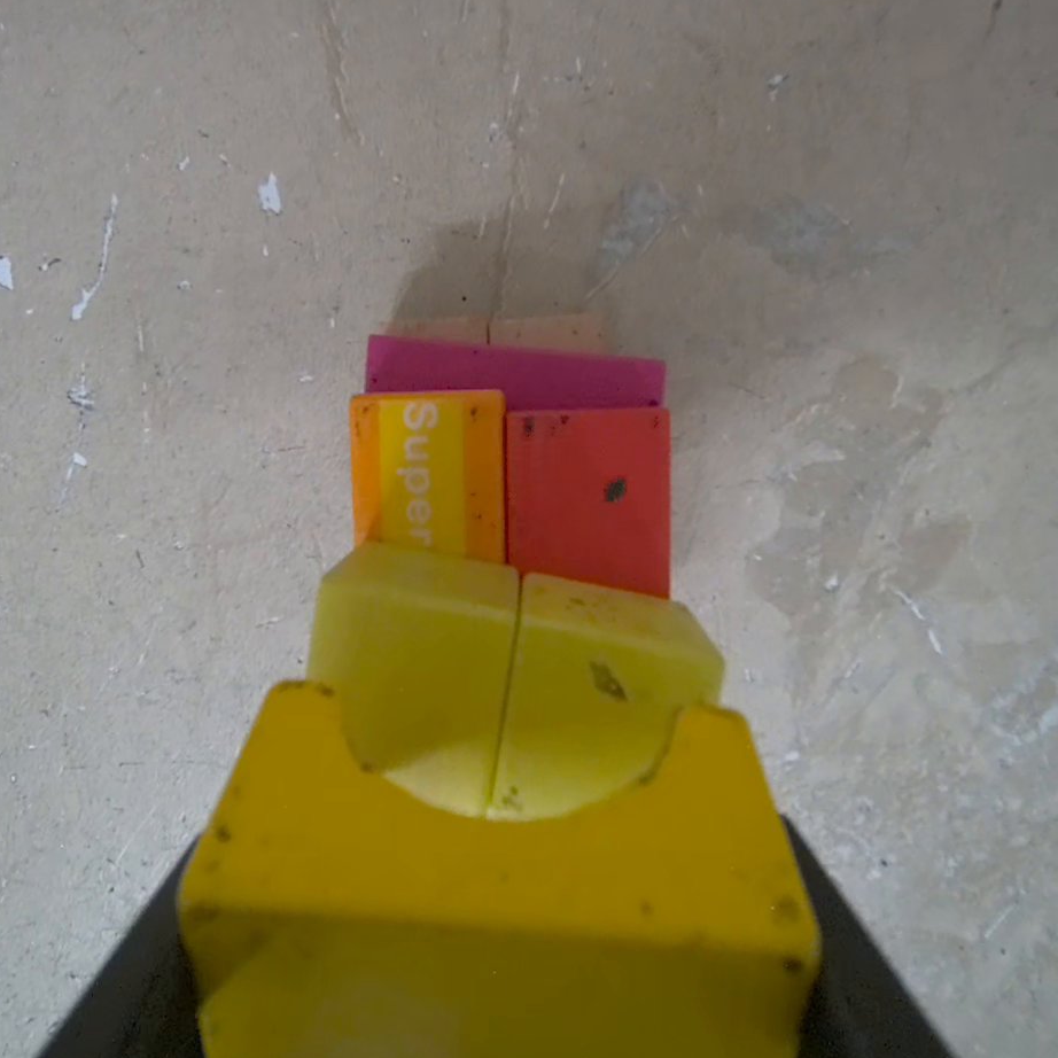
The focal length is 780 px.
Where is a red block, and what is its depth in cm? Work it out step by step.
Pixel: (589, 458)
Edge pixels: (507, 503), (670, 503)
Size in pixels = 670 − 507 = 163 px
Physical size ≈ 2.9 cm
Depth = focal length × physical size / size in pixels = 780 × 2.9 / 163 = 13.9 cm
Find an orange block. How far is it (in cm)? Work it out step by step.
Pixel: (420, 440)
Edge pixels: (353, 478), (503, 476)
Size in pixels = √((503 − 353)² + (478 − 476)²) = 150 px
Physical size ≈ 2.8 cm
Depth = focal length × physical size / size in pixels = 780 × 2.8 / 150 = 14.6 cm
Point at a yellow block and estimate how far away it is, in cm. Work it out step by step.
Pixel: (574, 965)
Edge pixels: (182, 886), (815, 926)
Size in pixels = √((815 − 182)² + (926 − 886)²) = 634 px
Physical size ≈ 5.8 cm
Depth = focal length × physical size / size in pixels = 780 × 5.8 / 634 = 7.1 cm
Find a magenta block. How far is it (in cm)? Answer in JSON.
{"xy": [405, 367], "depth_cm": 15.5}
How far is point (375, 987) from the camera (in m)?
0.07
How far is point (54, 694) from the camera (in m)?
0.20
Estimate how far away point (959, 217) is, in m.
0.17
